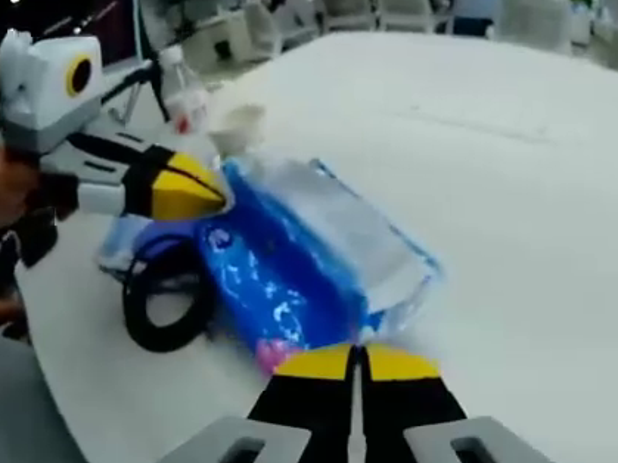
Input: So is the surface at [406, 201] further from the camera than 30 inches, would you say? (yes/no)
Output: no
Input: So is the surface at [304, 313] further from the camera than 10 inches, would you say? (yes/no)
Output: no
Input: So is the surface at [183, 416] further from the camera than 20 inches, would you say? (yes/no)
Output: no
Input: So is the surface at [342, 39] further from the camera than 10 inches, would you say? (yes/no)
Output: yes
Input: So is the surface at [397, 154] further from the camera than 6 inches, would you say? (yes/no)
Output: yes
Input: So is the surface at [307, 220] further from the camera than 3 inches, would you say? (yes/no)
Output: yes
